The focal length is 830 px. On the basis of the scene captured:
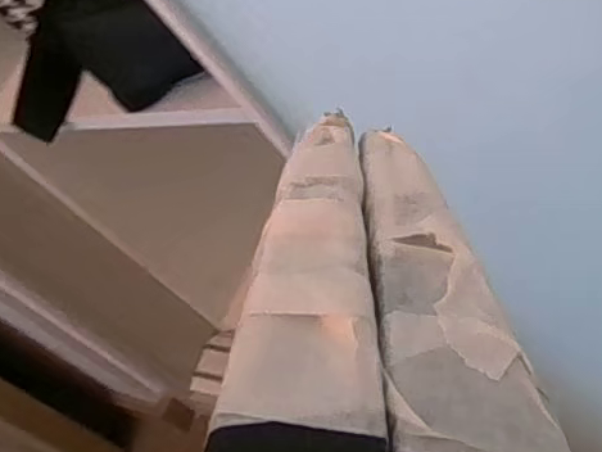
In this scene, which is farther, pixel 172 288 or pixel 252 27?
pixel 172 288

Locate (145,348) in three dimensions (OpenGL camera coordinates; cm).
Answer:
(-20.3, -15.9, -108.1)

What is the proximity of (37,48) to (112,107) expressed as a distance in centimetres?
12.3

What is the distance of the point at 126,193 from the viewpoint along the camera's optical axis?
101.6cm

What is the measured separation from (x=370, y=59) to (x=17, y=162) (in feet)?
2.06

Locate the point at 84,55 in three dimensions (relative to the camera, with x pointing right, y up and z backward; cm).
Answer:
(-17.4, 13.6, -65.2)

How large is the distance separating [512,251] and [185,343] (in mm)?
730

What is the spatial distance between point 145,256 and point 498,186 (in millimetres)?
700

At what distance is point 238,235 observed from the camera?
1.18 metres

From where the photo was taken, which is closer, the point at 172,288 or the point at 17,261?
the point at 17,261

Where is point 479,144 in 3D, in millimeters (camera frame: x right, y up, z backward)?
(85, 39, -398)

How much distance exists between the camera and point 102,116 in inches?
28.80

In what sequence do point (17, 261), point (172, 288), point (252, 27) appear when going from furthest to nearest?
point (172, 288)
point (17, 261)
point (252, 27)

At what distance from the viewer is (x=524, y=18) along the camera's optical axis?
0.31 m

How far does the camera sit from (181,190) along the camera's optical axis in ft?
3.57

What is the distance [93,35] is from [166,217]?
46.5 centimetres

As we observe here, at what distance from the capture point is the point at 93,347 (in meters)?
1.05

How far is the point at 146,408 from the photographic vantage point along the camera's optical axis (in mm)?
1171

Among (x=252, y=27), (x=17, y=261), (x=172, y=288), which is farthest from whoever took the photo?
(x=172, y=288)

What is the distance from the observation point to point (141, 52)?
0.62 m

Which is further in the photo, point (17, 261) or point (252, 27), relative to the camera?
point (17, 261)

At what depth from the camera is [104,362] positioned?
3.505 feet

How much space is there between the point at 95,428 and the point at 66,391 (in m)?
0.08
